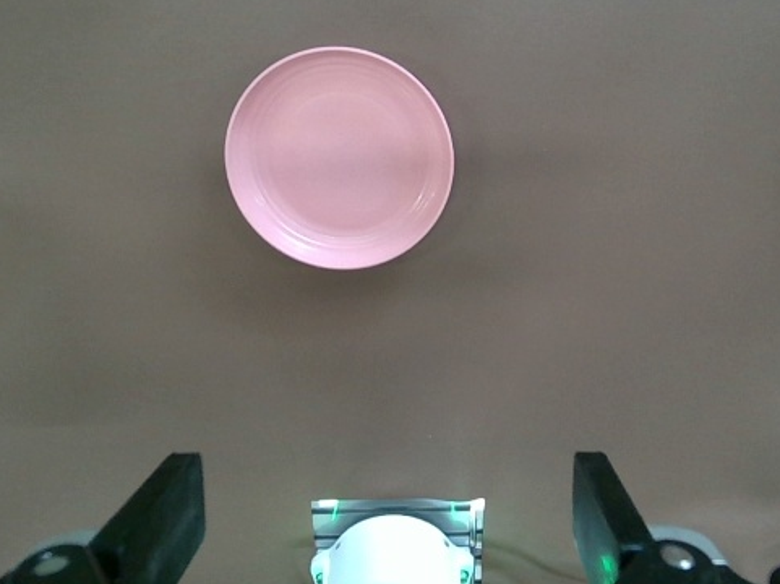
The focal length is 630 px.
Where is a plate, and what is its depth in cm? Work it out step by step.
Location: (339, 148)
Edge pixels: (226, 158), (453, 158)
Size in the image = 453 − 226 = 227 px
Real size ≈ 19.9 cm
Distance from the camera = focal length × real size / size in the image = 630 × 19.9 / 227 = 55.2 cm
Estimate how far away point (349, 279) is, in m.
0.61
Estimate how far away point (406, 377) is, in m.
0.65
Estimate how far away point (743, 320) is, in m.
0.64
